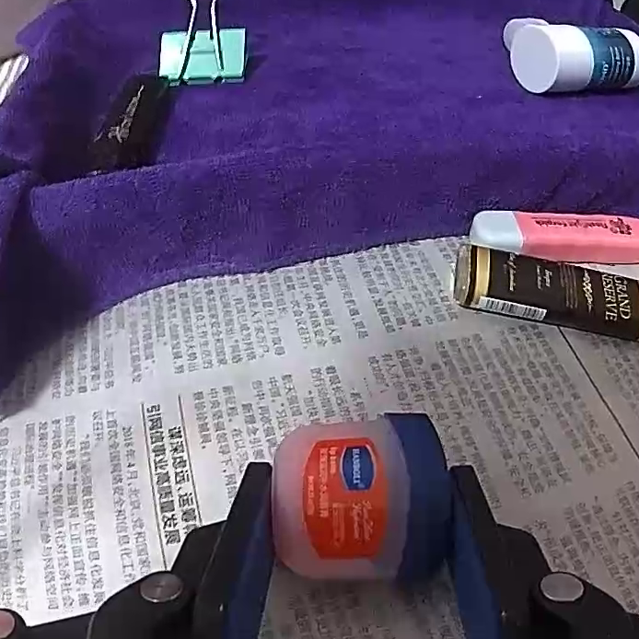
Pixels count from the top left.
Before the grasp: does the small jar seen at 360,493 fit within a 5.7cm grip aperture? Yes
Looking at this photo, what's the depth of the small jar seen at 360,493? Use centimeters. 10.5cm
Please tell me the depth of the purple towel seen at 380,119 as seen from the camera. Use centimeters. 22.4cm
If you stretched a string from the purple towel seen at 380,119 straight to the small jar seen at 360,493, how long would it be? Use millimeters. 170mm
